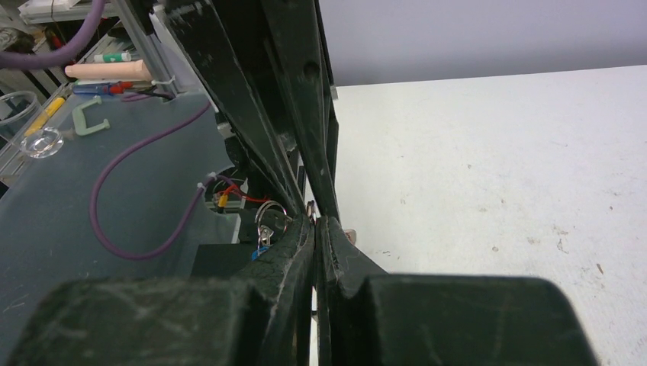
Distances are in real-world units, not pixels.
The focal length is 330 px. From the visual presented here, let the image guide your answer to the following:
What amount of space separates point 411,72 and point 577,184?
362mm

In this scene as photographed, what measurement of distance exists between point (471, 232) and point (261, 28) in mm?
371

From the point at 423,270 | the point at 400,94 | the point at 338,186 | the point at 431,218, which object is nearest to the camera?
the point at 423,270

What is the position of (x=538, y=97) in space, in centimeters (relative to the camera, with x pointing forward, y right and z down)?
(57.8, 38.3, -15.0)

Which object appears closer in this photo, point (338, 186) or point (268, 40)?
point (268, 40)

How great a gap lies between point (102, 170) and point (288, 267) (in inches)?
23.84

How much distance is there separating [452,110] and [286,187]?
19.64 inches

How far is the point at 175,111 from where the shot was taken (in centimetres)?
65.6

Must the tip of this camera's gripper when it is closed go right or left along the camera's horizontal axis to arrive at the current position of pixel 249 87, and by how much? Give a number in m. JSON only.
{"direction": "left", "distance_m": 0.029}

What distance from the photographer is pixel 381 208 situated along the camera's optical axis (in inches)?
17.91

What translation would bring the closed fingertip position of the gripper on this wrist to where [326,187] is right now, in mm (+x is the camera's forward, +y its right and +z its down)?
(14, 6, -15)

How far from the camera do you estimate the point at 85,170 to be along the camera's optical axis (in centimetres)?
56.9

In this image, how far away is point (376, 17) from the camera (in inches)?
23.49

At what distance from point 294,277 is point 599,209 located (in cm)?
49.8

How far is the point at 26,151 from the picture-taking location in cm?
60.1

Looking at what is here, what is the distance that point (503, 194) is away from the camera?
45.0 centimetres

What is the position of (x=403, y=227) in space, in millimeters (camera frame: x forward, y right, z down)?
(432, 108, 59)

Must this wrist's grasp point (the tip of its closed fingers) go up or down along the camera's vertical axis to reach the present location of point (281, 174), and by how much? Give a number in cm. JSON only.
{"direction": "up", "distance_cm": 2.2}

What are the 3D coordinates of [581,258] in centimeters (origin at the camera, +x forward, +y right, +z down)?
(38.1, 30.4, 8.8)

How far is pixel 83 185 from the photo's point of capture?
21.49 inches

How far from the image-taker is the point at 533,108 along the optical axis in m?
0.559

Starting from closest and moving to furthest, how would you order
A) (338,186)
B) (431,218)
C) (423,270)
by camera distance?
(423,270) < (431,218) < (338,186)

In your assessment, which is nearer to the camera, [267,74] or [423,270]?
[267,74]

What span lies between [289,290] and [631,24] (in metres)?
0.826

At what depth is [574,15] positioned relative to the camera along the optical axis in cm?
58.1

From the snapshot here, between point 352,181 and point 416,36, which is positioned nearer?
point 352,181

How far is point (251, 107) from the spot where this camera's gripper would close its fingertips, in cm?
6.0
